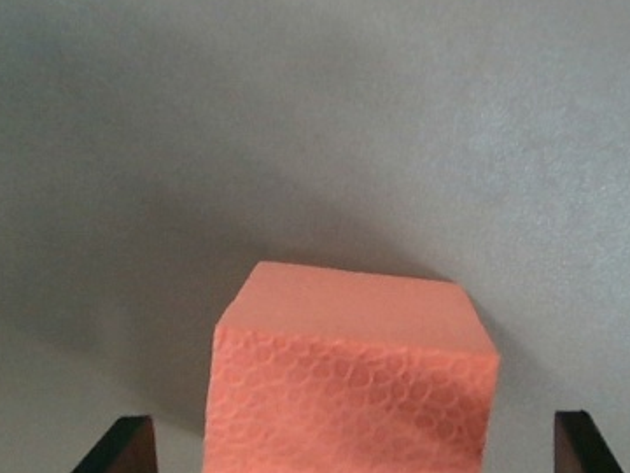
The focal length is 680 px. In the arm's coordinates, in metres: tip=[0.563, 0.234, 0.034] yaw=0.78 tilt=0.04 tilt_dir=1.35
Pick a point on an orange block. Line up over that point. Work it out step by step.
Orange block: at (345, 428)
Where the gripper would land: (356, 422)
Offset right in the picture ~ -0.002 m
Offset up in the picture ~ 0.009 m
Picture right, in the arm's axes = (cos(yaw), sin(yaw)) = (cos(0.78), sin(0.78)) = (0.711, 0.703)
Picture up, in the arm's axes = (-sin(yaw), cos(yaw)) = (-0.703, 0.711)
Move = offset right * picture right + offset up * picture up = -0.002 * (0.711, 0.703) + 0.009 * (-0.703, 0.711) = (-0.008, 0.005) m
Goal = tip + move = (0.563, 0.234) + (-0.008, 0.005) = (0.555, 0.239) m
Distance to move = sqrt((-0.008)**2 + 0.005**2) = 0.009 m
Already lined up (within 0.02 m)? 0.009 < 0.02, so yes
